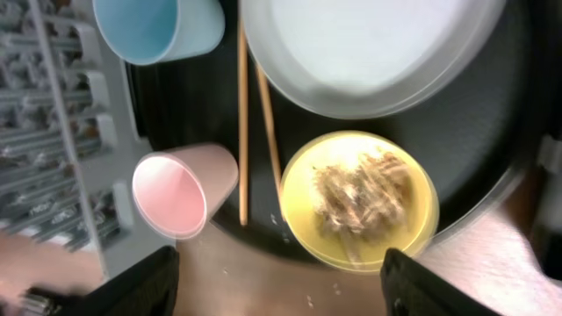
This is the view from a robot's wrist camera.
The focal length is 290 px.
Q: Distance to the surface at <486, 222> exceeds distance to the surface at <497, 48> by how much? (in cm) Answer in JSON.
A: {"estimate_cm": 3.9}
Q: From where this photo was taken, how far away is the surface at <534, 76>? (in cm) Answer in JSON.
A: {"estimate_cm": 20.1}
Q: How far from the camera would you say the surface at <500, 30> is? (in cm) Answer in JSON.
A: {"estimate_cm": 20.4}
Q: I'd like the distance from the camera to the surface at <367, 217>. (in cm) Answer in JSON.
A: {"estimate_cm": 25.5}
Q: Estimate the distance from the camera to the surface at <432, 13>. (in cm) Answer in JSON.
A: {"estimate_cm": 21.4}
